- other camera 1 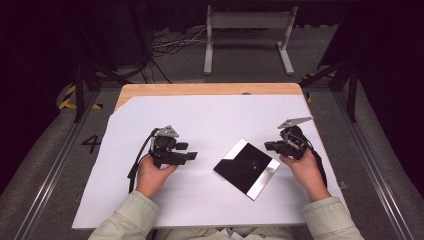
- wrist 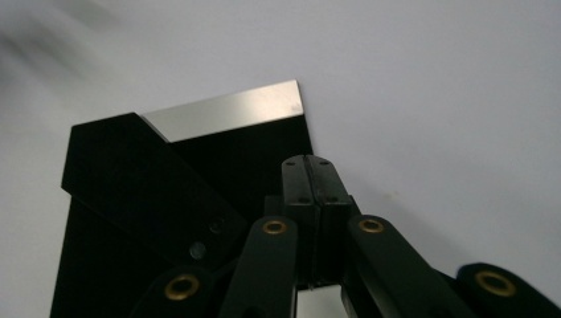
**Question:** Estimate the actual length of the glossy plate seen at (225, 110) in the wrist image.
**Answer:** Around 4.0 inches long.

